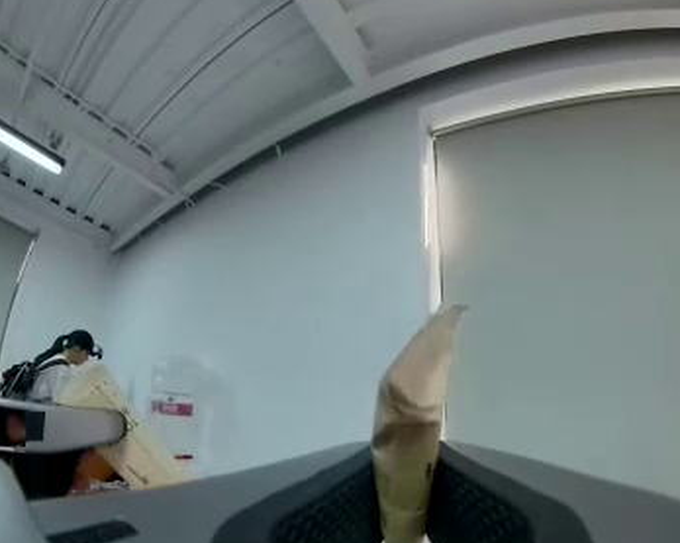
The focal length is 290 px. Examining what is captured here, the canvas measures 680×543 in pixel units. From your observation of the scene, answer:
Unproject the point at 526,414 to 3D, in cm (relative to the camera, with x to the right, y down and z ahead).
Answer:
(59.6, 47.8, 78.5)

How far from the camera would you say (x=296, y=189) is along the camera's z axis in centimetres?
174.1

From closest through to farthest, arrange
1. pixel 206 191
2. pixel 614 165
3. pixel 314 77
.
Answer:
1. pixel 614 165
2. pixel 314 77
3. pixel 206 191

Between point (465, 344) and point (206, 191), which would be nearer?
point (465, 344)

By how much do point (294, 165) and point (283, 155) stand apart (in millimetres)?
217

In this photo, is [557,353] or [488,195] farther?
[488,195]

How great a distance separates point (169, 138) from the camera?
6.959 feet

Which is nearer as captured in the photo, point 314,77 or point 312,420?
point 312,420

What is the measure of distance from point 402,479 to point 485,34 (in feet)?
5.779

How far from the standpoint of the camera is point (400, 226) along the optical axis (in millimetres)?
1203

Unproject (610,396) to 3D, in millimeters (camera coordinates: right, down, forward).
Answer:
(833, 400, 641)

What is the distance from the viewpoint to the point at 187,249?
233.8cm

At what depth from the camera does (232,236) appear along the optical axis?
197.3cm

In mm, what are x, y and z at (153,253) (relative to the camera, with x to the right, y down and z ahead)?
(-1848, -182, 2817)

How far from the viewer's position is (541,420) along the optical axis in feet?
2.450

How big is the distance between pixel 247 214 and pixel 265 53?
38.57 inches

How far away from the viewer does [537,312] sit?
0.888m

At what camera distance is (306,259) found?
1.454 m

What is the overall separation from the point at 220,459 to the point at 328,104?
6.446ft

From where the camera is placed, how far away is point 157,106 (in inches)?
73.70

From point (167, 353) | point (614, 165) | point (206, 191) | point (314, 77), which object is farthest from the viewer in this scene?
point (206, 191)

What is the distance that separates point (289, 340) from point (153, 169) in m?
2.011

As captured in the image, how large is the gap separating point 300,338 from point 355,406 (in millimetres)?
404
